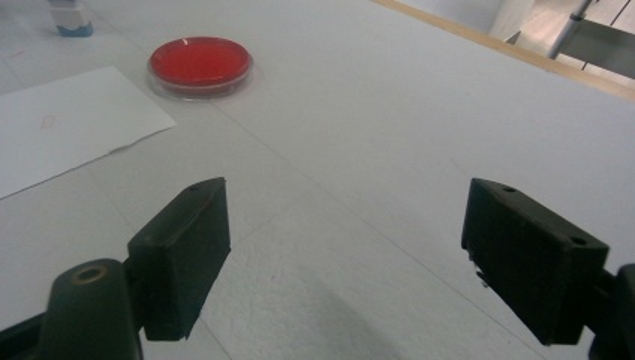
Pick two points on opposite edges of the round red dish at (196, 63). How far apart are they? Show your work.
Actual size ≈ 7.4 cm
Edges: (150, 65), (250, 65)
Apparent size = 250 - 150 = 100 px
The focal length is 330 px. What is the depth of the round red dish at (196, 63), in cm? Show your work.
Distance = focal length * actual size / apparent size = 330 * 7.4 / 100 = 24.4 cm
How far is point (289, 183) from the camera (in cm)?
19.2
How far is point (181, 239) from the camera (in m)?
0.066
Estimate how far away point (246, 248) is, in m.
0.159
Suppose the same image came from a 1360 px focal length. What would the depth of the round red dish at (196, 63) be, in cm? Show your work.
Distance = focal length * actual size / apparent size = 1360 * 7.4 / 100 = 100.6 cm
